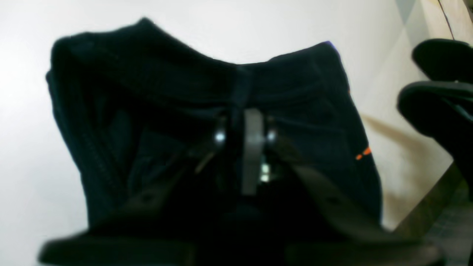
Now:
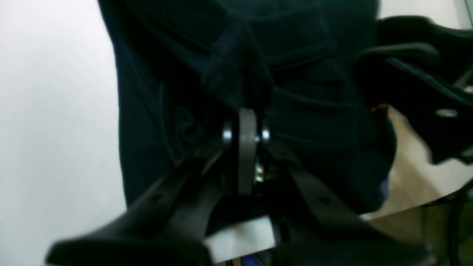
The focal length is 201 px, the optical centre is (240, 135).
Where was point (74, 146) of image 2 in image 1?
out of view
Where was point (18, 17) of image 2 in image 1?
out of view
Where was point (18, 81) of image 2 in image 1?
out of view
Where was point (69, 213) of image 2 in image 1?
out of view
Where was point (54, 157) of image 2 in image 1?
out of view
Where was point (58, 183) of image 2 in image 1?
out of view
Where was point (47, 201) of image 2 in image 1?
out of view
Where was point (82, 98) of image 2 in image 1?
out of view
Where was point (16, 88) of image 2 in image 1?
out of view
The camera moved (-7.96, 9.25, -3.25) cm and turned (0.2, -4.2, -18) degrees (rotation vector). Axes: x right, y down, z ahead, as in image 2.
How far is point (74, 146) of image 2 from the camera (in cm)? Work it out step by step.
Same point in image 1: out of view, so can't triangulate
Depth by eye ≈ 13.6 cm
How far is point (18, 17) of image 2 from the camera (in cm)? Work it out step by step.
Same point in image 1: out of view, so can't triangulate
Depth by eye ≈ 12.7 cm
